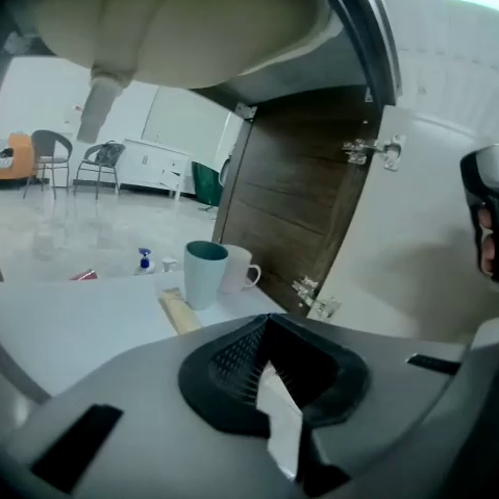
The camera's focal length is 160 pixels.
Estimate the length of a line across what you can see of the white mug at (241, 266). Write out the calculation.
Real span ≈ 10.1 cm
Edge pixels: (239, 291), (243, 248)
Apparent span = √((243 - 239)² + (291 - 248)²) = 43 px
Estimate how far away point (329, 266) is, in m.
0.28
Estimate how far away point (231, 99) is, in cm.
39.3
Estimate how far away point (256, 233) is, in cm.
42.3
